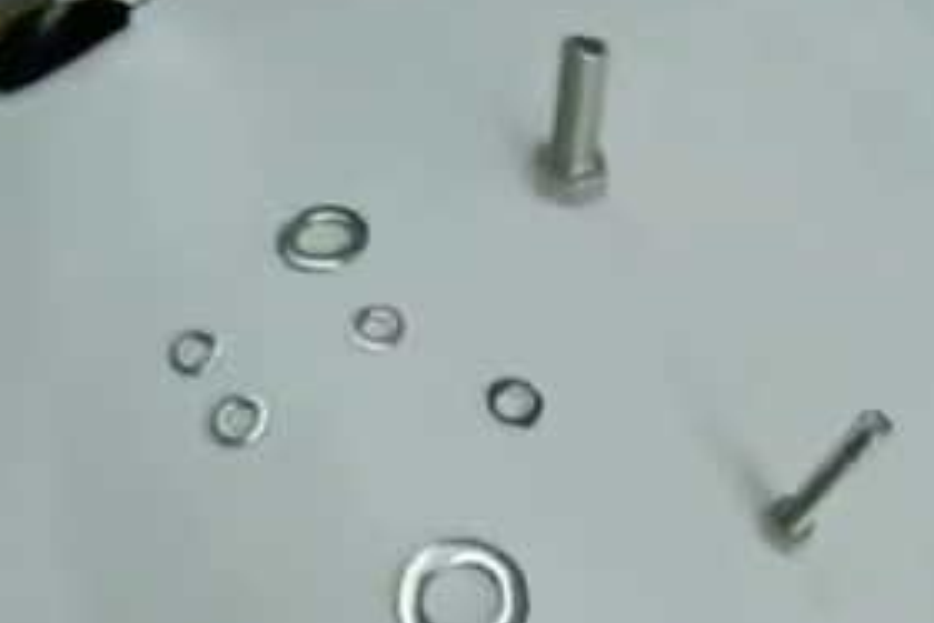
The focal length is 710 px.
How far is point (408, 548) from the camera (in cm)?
19.5
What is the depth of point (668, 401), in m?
0.220
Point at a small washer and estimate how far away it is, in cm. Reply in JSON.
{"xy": [308, 254], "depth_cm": 26.9}
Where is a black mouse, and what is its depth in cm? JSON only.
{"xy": [48, 38], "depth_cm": 38.4}
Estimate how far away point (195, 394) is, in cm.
23.1
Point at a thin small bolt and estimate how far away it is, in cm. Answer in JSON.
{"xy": [788, 521], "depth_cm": 18.4}
